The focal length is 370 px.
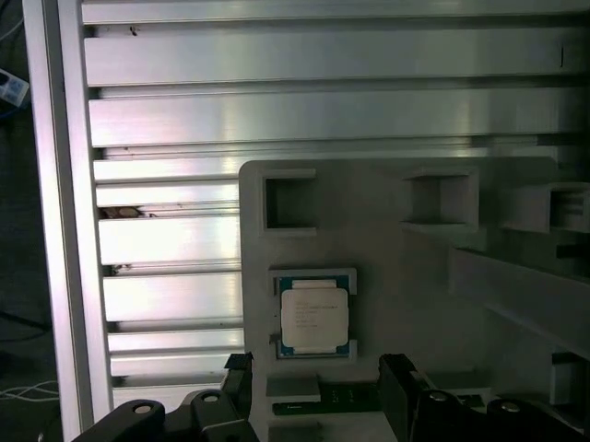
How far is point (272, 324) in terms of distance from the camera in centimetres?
24.8

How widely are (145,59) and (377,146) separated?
0.17 m

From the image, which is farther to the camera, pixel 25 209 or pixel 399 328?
pixel 25 209

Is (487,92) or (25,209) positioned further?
(25,209)

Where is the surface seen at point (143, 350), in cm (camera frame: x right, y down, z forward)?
(-10.7, 8.8, 25.6)

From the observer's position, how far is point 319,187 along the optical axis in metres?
0.24

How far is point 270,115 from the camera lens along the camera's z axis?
244mm

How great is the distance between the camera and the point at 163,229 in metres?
0.25

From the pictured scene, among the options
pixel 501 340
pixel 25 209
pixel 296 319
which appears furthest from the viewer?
pixel 25 209

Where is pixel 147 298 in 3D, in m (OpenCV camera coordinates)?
(-0.103, 0.051, 0.252)

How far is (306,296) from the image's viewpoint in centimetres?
23.3

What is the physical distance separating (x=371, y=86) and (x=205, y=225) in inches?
5.77

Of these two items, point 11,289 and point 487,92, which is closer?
point 487,92

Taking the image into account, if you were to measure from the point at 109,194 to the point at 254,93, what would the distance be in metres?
0.12

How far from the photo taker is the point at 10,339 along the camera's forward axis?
108.6cm

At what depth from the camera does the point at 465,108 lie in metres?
0.25

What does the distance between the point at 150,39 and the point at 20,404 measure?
1329mm

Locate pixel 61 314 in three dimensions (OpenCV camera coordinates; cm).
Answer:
(-16.1, 6.1, 24.9)

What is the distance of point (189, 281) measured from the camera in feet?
0.83

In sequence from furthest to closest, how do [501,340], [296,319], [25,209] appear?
1. [25,209]
2. [501,340]
3. [296,319]

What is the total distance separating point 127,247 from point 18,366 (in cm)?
118.7

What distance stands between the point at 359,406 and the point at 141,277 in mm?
168

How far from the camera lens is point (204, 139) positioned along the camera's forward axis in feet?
0.80
